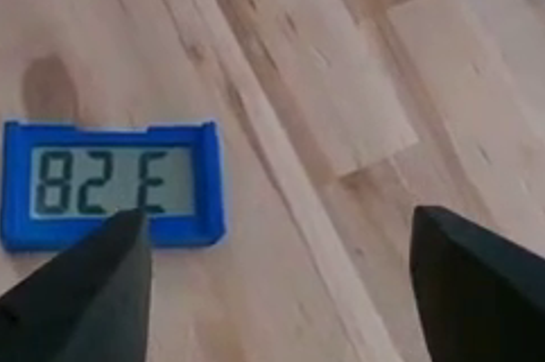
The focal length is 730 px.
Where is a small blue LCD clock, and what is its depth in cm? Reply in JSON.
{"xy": [114, 186], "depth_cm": 20.9}
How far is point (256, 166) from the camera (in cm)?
23.4
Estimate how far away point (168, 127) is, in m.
0.22
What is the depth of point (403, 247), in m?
0.23
